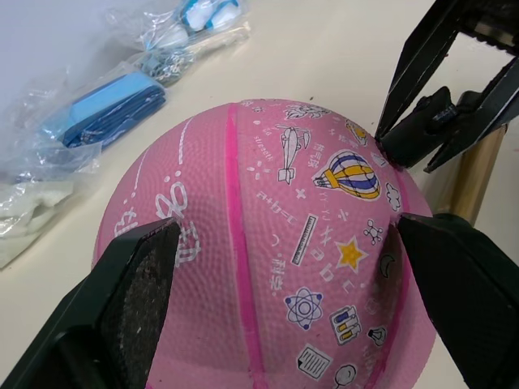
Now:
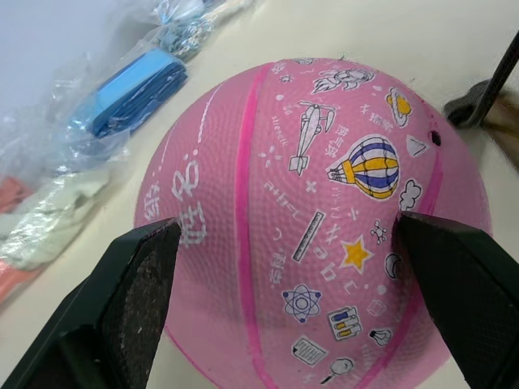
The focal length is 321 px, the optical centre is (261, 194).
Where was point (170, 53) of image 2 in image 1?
[151, 77]
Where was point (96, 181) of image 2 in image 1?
[59, 191]
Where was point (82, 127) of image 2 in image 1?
[52, 137]
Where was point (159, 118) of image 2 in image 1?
[133, 137]
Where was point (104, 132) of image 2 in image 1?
[74, 144]
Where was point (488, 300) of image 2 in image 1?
on the gripper
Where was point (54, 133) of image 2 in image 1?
[21, 139]
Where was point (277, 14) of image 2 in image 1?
[257, 54]
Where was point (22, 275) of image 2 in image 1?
out of view
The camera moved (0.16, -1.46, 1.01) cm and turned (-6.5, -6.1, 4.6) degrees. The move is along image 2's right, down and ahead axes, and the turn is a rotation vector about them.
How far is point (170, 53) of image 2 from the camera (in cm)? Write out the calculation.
Same point in image 1: (151, 77)
Lens distortion: small
Without the rotation = (151, 77) rotated by (6.5, 6.1, -4.6) degrees = (173, 47)
Disparity in y = 47 − 53 = -6 px, too small to triangulate
Depth ≈ 50.5 cm
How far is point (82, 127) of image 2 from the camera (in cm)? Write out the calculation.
Same point in image 1: (52, 137)
Lens distortion: small
Without the rotation = (52, 137) rotated by (6.5, 6.1, -4.6) degrees = (88, 118)
Disparity in y = 118 − 127 = -9 px, too small to triangulate
Depth ≈ 43.1 cm
